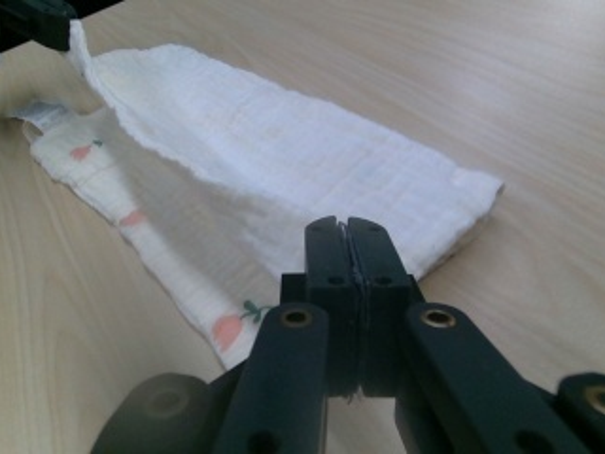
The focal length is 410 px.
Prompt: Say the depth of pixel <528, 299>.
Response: 0.16 m

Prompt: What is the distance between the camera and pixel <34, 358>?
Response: 0.18 m

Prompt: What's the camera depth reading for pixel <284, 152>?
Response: 0.23 m

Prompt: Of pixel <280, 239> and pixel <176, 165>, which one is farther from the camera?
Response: pixel <176, 165>

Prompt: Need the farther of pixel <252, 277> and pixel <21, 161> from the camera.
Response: pixel <21, 161>

